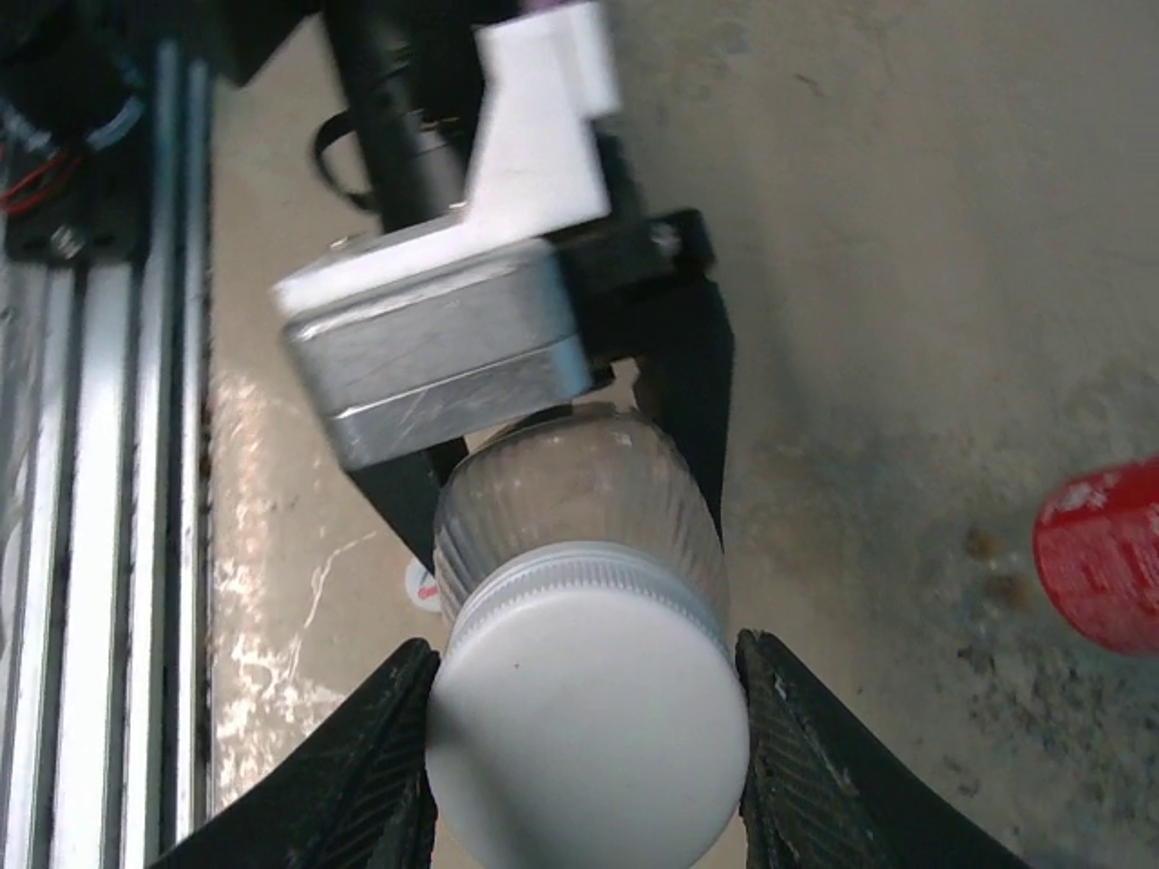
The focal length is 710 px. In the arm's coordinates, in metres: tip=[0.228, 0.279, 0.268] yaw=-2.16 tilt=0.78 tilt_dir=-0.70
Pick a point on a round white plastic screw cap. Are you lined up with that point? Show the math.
Round white plastic screw cap: at (591, 714)
Spot straight below the gripper: (590, 672)
Error right in the image ~ -0.001 m
Error up in the image ~ -0.004 m
Image right, in the arm's axes = (cos(yaw), sin(yaw)) = (cos(-2.16), sin(-2.16)) = (-0.556, -0.831)
Image up, in the arm's axes = (-sin(yaw), cos(yaw)) = (0.831, -0.556)
Move = error right * image right + error up * image up = -0.001 * (-0.556, -0.831) + (-0.004) * (0.831, -0.556) = (-0.003, 0.003) m
Goal = tip + move = (0.228, 0.279) + (-0.003, 0.003) = (0.225, 0.282) m
Length of the move = sqrt((-0.003)**2 + 0.003**2) = 0.004 m
Lined up (within 0.02 m)? 0.004 < 0.02, so yes
